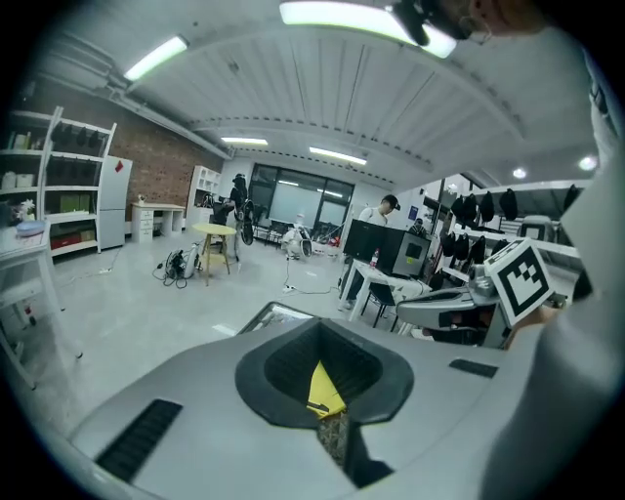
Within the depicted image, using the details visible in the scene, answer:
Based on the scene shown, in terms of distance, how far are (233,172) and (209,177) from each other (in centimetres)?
91.8

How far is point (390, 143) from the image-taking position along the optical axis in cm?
226.2

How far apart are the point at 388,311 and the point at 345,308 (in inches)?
29.51

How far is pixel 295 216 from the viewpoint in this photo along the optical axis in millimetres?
4801

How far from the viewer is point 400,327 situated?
1.650m

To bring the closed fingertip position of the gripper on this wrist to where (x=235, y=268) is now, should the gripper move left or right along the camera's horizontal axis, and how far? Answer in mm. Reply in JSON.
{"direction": "left", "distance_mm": 1387}

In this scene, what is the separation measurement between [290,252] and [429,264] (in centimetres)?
457.9

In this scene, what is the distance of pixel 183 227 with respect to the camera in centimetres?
343.5

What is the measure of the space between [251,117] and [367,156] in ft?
8.935

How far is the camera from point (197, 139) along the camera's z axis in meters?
2.691

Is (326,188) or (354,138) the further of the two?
(326,188)

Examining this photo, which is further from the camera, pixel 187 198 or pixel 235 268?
pixel 187 198

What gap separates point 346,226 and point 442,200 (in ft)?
13.323

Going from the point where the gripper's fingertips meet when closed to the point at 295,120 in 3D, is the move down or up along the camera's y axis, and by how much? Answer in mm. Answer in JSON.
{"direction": "up", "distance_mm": 2505}

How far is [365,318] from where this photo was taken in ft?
6.154

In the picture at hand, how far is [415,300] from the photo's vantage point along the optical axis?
18.2cm

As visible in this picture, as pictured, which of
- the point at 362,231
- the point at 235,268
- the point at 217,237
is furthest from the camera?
the point at 217,237

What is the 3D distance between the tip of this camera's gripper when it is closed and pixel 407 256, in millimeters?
1541

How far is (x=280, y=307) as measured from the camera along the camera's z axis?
0.708 metres

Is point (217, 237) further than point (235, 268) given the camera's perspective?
Yes

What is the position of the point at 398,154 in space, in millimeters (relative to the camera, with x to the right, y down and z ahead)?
(1626, -1819, 2373)

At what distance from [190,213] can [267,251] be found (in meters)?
2.637

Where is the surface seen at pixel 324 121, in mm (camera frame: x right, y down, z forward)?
(166, -2290, 2186)

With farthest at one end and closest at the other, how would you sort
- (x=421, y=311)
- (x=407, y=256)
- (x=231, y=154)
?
(x=231, y=154), (x=407, y=256), (x=421, y=311)

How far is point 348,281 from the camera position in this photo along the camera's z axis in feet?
6.171

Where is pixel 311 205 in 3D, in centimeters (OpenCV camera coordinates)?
(-14.6, -138.4, 470.7)

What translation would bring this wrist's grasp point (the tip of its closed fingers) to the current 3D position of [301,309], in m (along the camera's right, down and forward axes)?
(-0.189, 0.728, 1.678)
